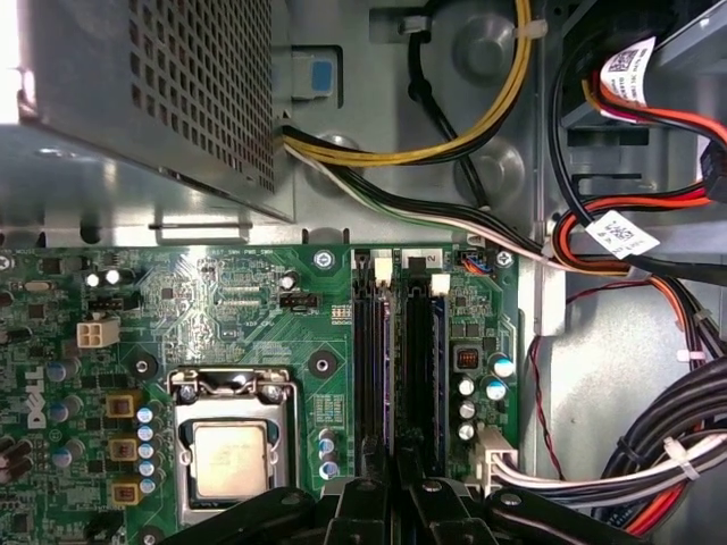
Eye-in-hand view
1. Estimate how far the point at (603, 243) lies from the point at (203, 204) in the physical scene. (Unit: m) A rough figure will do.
Measured point to point, the point at (203, 204) and the point at (603, 243) are 0.11 meters apart.
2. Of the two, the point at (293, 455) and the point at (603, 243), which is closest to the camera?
The point at (293, 455) and the point at (603, 243) differ in depth, and the closer of them is the point at (603, 243).
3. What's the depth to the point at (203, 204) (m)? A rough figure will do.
From the viewpoint of this photo, the point at (203, 204) is 0.11 meters away.
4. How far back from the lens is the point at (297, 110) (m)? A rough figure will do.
In this image, the depth of the point at (297, 110) is roughly 0.19 meters.
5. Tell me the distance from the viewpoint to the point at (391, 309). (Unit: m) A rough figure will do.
The camera is separated from the point at (391, 309) by 0.17 meters.
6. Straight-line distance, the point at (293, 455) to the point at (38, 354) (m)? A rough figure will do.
The distance from the point at (293, 455) to the point at (38, 354) is 0.11 meters.
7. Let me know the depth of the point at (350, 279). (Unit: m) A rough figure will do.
The distance between the lens and the point at (350, 279) is 0.18 meters.
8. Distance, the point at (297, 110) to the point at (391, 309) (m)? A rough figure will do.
As the crow flies, the point at (297, 110) to the point at (391, 309) is 0.09 meters.
